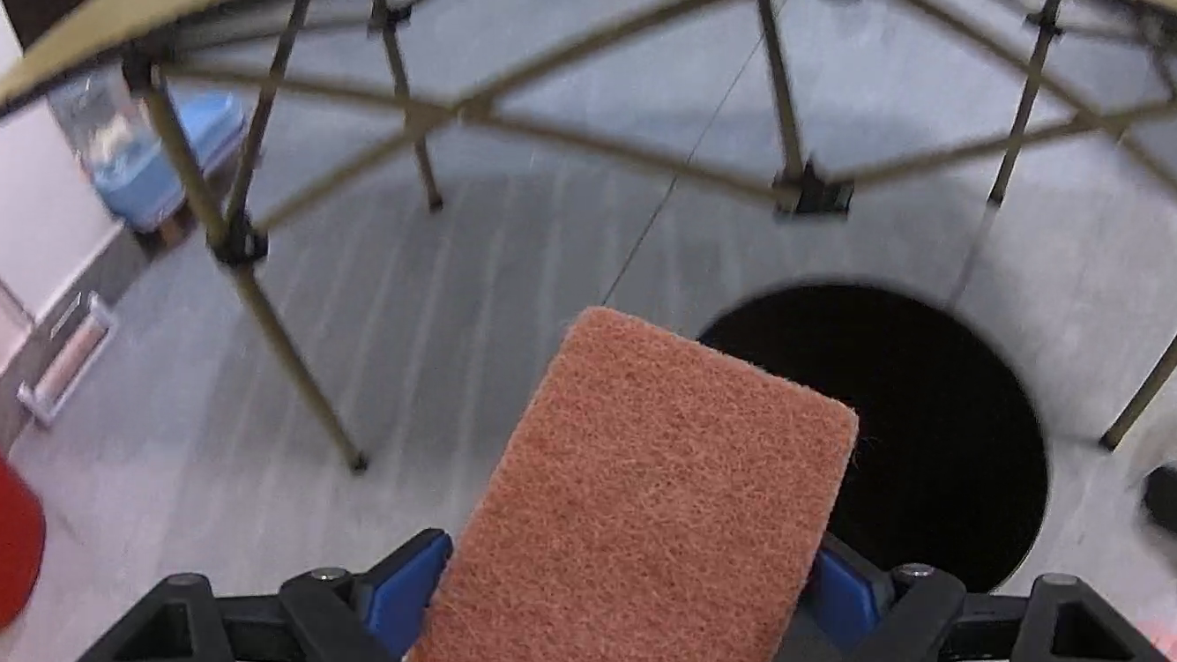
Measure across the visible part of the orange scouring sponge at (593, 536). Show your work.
True span ≈ 6.4 cm
Edge pixels: (485, 491), (788, 619)
Apparent span = √((788 - 485)² + (619 - 491)²) = 329 px
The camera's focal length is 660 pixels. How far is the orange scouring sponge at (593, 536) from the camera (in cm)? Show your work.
Depth = focal length × true span / apparent span = 660 × 6.4 / 329 = 12.8 cm
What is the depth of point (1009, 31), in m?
1.301
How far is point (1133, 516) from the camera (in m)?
0.553
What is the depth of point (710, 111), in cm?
102.7
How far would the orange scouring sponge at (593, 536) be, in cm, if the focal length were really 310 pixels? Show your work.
Depth = focal length × true span / apparent span = 310 × 6.4 / 329 = 6.0 cm
